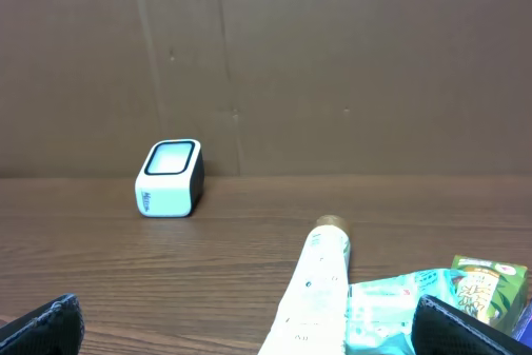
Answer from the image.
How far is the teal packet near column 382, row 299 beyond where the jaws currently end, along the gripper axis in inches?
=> 6.2 inches.
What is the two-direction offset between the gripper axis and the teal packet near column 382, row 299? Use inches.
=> Right 4.6 inches / down 5.5 inches.
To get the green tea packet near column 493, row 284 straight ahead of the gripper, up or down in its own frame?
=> Down.
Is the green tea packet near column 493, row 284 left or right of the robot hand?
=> Right.
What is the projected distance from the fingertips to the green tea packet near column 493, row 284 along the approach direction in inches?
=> 5.5 inches.
